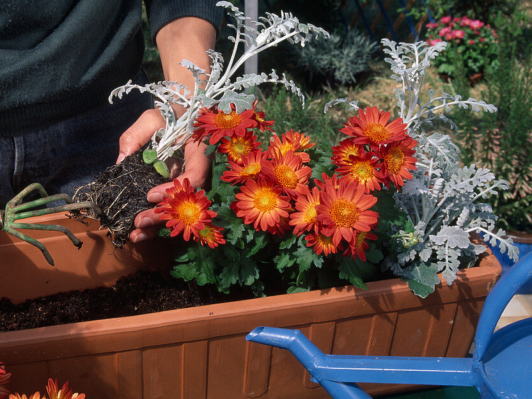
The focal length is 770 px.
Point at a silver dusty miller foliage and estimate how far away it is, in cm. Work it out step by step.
Pixel: (438, 178)
Opposite edges: (415, 43), (453, 280)
Size in the image = √((453 - 415)² + (280 - 43)²) = 240 px
Actual size ≈ 24.3 cm
Depth = focal length · actual size / size in the image = 770 · 24.3 / 240 = 78.0 cm
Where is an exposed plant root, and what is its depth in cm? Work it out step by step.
Pixel: (121, 195)
Opposite edges: (101, 224), (142, 154)
Size in the image = √((142 - 101)² + (224 - 154)²) = 81 px
Actual size ≈ 8.7 cm
Depth = focal length · actual size / size in the image = 770 · 8.7 / 81 = 82.7 cm
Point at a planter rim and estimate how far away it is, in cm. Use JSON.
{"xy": [236, 310], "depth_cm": 70.9}
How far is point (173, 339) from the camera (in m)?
0.706
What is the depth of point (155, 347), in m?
0.708
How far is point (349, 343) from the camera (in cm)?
75.5
